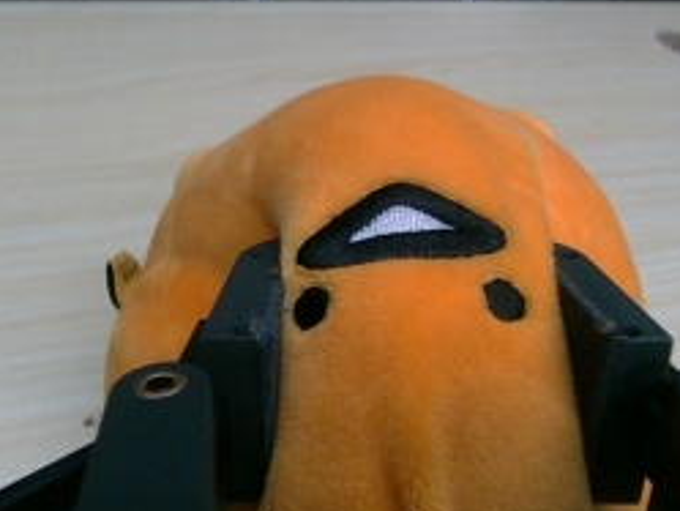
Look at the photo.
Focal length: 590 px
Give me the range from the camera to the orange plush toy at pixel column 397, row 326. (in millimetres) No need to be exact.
80 mm

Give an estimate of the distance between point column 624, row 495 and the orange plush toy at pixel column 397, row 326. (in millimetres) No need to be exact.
37 mm

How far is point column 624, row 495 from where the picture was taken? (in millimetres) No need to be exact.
78 mm

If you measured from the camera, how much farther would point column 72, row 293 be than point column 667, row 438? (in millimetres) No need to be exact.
142 mm

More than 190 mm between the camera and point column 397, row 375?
no

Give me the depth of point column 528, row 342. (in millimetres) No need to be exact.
81 mm

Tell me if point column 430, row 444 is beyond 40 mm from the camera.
yes

